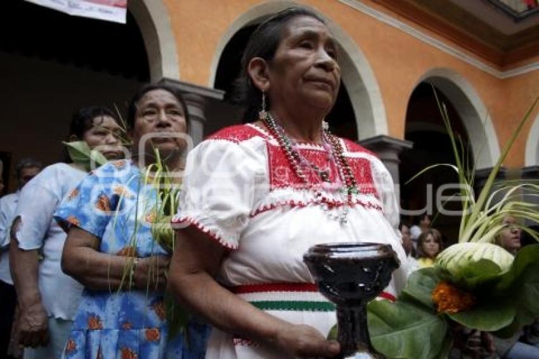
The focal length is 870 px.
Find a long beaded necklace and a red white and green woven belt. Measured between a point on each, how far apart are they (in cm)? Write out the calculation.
Long beaded necklace: at (321, 173), depth ≈ 194.0 cm
Red white and green woven belt: at (289, 297), depth ≈ 179.7 cm
Difference in the image plane ≈ 26.8 cm
Depth difference = 194.0 - 179.7 = 14.3 cm
Total distance = √(difference in the image plane² + depth difference²) = √(26.8² + 14.3²) = 30.4 cm
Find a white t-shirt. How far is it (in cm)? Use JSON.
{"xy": [49, 235], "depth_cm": 305.1}
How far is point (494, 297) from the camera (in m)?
1.686
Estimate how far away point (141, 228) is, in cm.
236.5
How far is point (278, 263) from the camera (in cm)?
178.3
